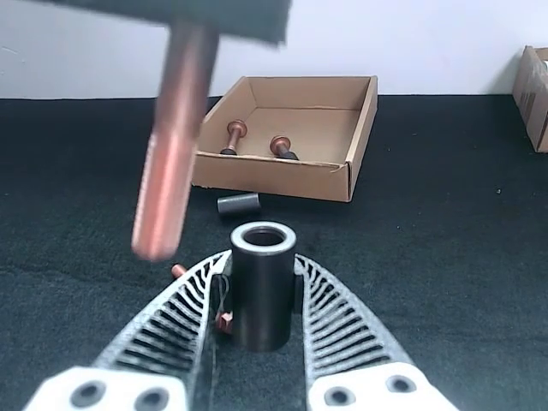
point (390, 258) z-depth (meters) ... 0.272
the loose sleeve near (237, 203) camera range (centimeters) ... 32.1
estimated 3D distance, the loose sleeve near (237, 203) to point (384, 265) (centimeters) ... 12.8
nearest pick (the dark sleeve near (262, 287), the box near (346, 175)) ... dark sleeve
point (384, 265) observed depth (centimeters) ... 26.9
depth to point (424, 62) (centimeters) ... 41.5
